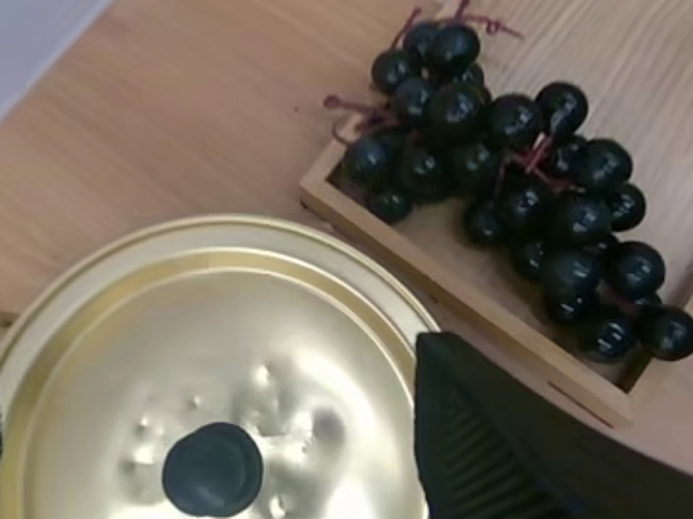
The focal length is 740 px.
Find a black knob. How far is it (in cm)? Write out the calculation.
Position in the image: (213, 466)
Endpoints: (169, 498), (257, 449)
Span in pixels = sqrt((257 - 169)^2 + (498 - 449)^2) = 101 px
Physical span: about 3.1 cm
Distance from the camera = focal length * physical span / span in pixels = 740 * 3.1 / 101 = 22.7 cm
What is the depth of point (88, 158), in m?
0.360
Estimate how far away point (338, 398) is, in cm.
24.0
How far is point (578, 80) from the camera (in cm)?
34.0
